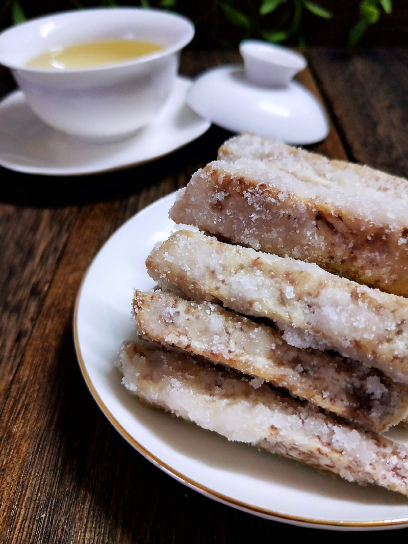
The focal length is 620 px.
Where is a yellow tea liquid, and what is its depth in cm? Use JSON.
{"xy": [93, 55], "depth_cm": 34.2}
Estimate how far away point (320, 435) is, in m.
0.203
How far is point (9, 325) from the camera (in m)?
0.257
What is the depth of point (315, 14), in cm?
44.1
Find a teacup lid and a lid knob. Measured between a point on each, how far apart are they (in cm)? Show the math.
Teacup lid: at (260, 96), depth ≈ 33.5 cm
Lid knob: at (270, 63), depth ≈ 33.7 cm
Difference across the image ≈ 1.9 cm
Depth difference = 33.7 - 33.5 = 0.2 cm
Distance = √(difference across the image² + depth difference²) = √(1.9² + 0.2²) = 1.9 cm
